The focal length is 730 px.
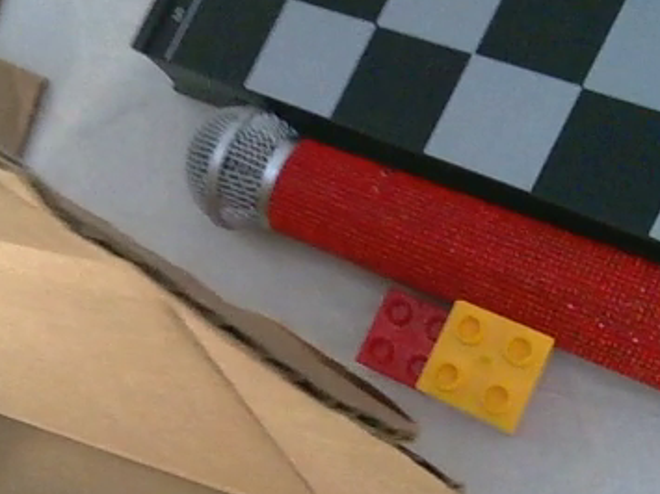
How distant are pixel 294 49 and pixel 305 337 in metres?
0.116

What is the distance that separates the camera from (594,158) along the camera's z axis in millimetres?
253

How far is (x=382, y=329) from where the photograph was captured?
0.913 feet

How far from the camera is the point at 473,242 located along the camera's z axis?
25.5 centimetres

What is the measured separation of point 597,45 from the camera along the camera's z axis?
26.3 centimetres

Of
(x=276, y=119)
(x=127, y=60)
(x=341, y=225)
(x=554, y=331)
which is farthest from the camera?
(x=127, y=60)

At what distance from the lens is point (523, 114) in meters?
0.263

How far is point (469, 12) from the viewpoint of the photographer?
27.9 cm

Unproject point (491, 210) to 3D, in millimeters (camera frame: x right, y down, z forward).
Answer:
(56, -12, 262)

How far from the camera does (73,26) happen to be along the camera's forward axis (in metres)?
0.383

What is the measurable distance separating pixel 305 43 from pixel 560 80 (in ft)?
0.316

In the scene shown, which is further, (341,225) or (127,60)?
(127,60)

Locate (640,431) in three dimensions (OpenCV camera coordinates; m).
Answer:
(0.110, 0.066, 0.263)

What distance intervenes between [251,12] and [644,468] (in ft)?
0.752

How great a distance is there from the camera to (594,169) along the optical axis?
0.826 feet

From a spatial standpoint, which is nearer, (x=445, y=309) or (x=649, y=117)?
(x=649, y=117)

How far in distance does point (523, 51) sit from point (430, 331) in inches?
4.10

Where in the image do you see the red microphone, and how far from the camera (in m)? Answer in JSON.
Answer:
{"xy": [499, 272], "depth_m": 0.251}
